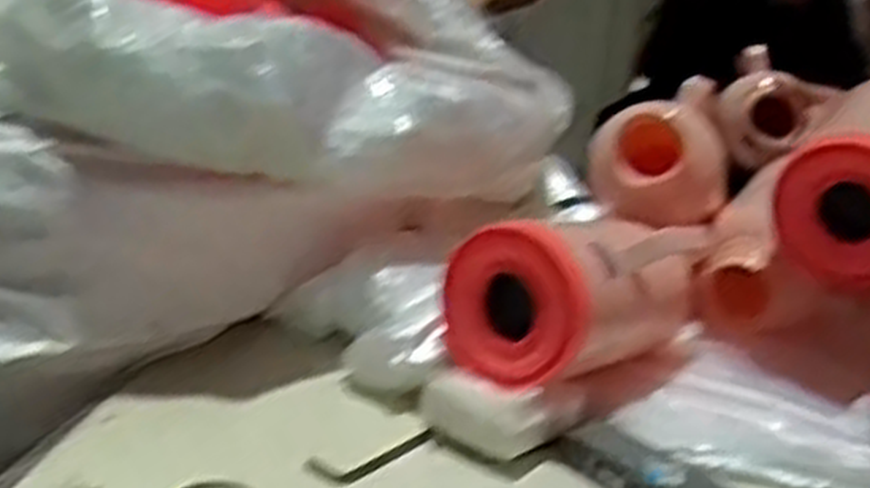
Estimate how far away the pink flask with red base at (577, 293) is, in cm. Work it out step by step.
Edges: (443, 304), (690, 301)
Real size ≈ 21.3 cm
Size in the image = √((690 - 443)² + (304 - 301)²) = 247 px
Focal length ≈ 1120 px
Depth = focal length · real size / size in the image = 1120 · 21.3 / 247 = 96.6 cm
